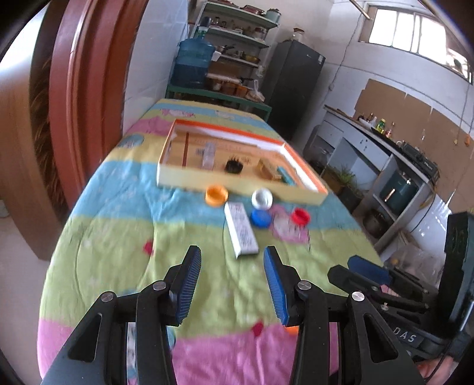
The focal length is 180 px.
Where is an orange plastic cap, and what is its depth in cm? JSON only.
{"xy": [216, 194], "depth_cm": 25.8}
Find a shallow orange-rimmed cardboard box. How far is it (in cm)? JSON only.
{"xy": [189, 177], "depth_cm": 24.4}
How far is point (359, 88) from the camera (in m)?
1.475
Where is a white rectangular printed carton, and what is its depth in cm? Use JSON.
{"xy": [240, 234], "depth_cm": 21.0}
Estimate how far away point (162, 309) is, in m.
0.064
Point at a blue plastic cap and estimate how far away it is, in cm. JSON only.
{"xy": [260, 219], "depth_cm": 23.8}
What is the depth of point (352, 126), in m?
1.178
